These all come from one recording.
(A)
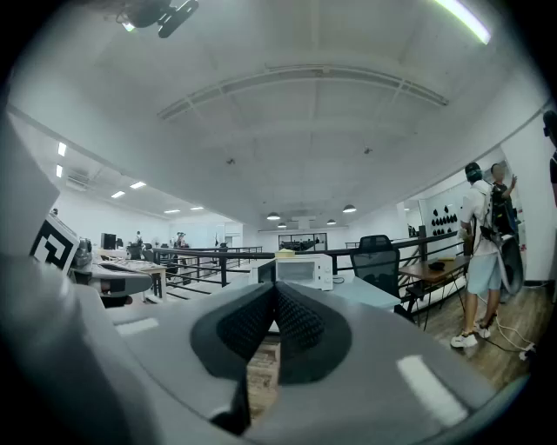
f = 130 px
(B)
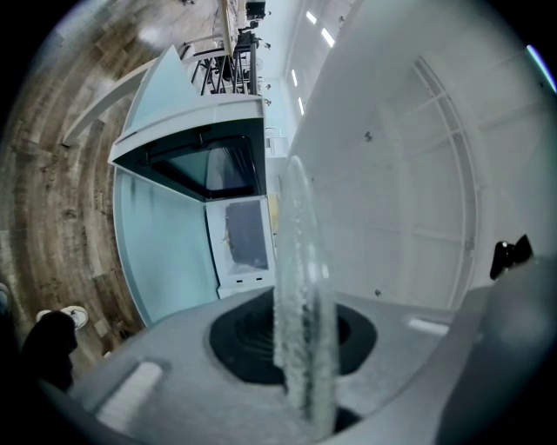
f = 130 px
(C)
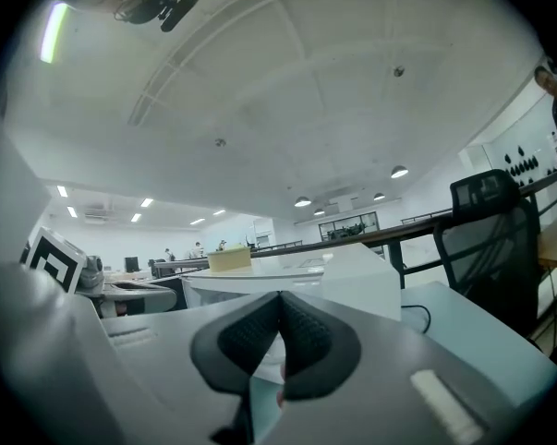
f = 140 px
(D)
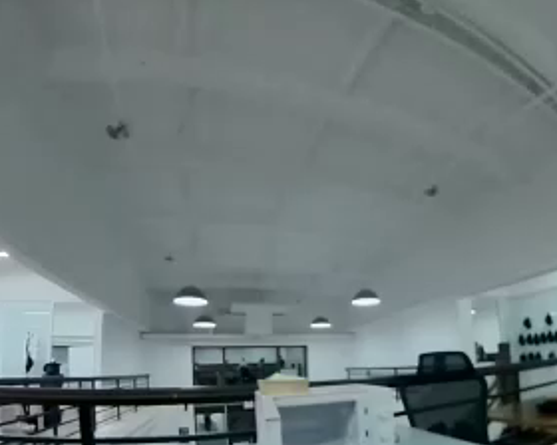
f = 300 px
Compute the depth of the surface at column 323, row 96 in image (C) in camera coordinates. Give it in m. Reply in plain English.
Looking through the camera, the surface at column 323, row 96 in image (C) is about 2.08m away.
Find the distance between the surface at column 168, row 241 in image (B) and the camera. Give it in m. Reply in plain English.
The depth of the surface at column 168, row 241 in image (B) is 0.27m.
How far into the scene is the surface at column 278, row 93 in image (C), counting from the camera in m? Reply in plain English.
The surface at column 278, row 93 in image (C) sits 2.03m from the camera.
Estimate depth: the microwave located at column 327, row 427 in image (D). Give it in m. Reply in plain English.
The microwave located at column 327, row 427 in image (D) has a depth from the camera of 0.99m.
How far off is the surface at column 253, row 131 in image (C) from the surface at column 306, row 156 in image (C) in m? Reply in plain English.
In the real scene, the surface at column 306, row 156 in image (C) and the surface at column 253, row 131 in image (C) are separated by 1.62m, point to point.
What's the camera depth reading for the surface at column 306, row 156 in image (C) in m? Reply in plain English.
The estimated depth of the surface at column 306, row 156 in image (C) from the camera is 3.64m.
